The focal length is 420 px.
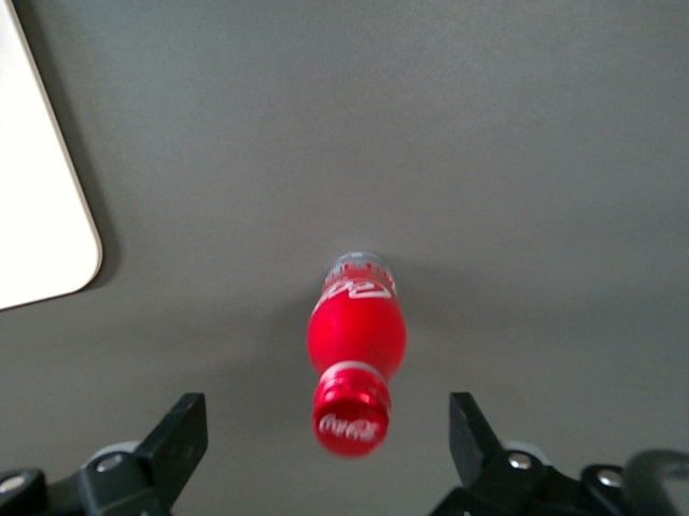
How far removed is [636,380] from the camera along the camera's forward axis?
0.326 m

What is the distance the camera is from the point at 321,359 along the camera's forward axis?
0.626ft

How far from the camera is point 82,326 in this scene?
1.055ft

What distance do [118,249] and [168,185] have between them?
6.3 cm

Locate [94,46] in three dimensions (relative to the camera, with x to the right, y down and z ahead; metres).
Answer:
(-0.175, -0.146, 0.282)

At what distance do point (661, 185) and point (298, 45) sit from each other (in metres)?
0.277

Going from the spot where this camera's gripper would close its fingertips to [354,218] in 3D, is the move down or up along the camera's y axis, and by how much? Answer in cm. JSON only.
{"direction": "up", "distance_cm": 8.3}

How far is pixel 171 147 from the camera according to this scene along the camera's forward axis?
0.296 metres

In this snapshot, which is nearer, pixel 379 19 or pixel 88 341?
pixel 379 19

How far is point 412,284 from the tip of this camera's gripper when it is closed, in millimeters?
172

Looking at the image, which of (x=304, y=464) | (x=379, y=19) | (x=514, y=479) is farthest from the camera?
(x=304, y=464)

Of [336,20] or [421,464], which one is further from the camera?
[421,464]

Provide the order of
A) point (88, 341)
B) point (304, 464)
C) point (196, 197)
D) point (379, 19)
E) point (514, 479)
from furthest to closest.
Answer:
1. point (304, 464)
2. point (88, 341)
3. point (196, 197)
4. point (379, 19)
5. point (514, 479)

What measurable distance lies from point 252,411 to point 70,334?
155 millimetres

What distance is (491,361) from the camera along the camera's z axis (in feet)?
1.067

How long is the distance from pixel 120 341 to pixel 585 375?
0.369 metres

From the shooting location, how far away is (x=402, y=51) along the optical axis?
0.281m

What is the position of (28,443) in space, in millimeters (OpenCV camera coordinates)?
(-266, 154, 341)

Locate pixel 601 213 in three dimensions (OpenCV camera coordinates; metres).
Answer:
(0.184, -0.033, 0.301)

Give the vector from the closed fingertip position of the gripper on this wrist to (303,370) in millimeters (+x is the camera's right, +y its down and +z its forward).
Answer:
(-27, 35, 174)

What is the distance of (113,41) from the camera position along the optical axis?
0.282m

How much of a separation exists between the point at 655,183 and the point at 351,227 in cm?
22.2

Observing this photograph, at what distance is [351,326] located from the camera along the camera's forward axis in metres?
0.193

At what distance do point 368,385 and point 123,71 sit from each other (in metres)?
0.276

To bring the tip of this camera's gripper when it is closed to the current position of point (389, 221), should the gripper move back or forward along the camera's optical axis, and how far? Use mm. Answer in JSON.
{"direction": "forward", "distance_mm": 149}

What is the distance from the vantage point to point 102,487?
9.0cm

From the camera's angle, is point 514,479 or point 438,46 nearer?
point 514,479
